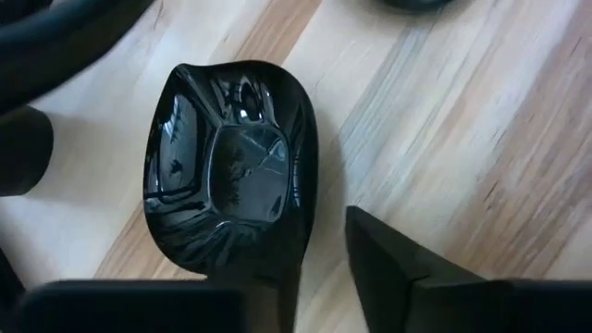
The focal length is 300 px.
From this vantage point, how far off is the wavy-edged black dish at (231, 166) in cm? 12.6 cm.
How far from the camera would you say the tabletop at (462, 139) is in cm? 12.2 cm.
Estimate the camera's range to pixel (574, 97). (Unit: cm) 10.9 cm.
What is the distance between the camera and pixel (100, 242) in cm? 19.9 cm.
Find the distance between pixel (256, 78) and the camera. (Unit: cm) 12.3 cm.
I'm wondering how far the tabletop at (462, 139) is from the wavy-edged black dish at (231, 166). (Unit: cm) 9.6 cm.
